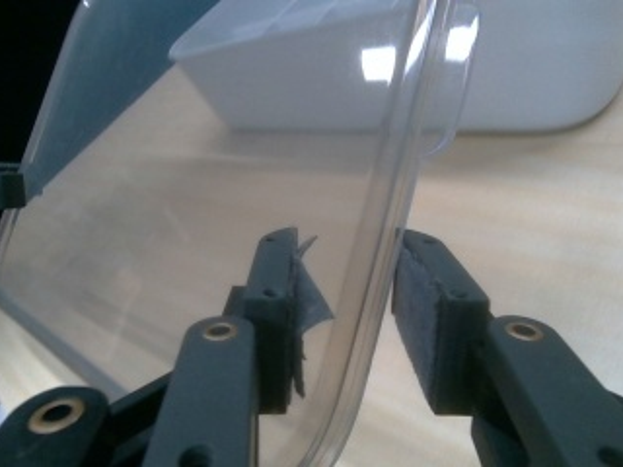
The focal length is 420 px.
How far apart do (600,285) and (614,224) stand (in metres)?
0.029

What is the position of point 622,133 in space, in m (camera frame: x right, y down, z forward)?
(0.142, -0.046, 0.193)

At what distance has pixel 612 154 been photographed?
0.188 metres

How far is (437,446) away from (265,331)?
10.6 cm

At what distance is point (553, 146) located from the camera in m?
0.205

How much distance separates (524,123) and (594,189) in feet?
0.175

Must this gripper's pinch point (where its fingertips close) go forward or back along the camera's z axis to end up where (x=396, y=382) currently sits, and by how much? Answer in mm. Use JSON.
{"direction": "forward", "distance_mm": 55}

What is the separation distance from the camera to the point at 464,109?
22.9cm

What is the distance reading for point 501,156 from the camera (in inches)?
8.50

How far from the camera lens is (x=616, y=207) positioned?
17.2 cm

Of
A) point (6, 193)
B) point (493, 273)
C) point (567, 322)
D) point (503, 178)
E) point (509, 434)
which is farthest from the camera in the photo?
point (6, 193)

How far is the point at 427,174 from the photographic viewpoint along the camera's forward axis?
23.1 cm

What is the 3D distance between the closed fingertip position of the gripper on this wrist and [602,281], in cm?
11.0

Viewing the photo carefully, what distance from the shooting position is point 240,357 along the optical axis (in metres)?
0.063

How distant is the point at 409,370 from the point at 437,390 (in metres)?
0.099

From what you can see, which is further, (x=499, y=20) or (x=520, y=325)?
(x=499, y=20)

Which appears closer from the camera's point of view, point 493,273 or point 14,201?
point 493,273

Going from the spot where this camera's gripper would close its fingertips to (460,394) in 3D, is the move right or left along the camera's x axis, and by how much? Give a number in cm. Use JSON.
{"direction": "right", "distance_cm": 1.8}

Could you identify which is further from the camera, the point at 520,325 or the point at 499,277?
the point at 499,277

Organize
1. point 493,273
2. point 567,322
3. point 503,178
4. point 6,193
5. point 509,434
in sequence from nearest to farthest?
point 509,434 → point 567,322 → point 493,273 → point 503,178 → point 6,193

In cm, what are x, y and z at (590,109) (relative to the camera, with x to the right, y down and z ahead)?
(13.3, -5.9, 20.2)

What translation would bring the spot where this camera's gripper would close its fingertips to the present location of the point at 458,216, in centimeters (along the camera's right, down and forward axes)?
(6.3, -1.4, 9.2)

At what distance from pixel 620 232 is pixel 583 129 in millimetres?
64

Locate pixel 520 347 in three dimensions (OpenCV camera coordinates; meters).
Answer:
(0.031, 0.017, 0.064)

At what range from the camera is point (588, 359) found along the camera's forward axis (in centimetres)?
14.3

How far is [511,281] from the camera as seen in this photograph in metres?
0.173

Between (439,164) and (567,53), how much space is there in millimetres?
76
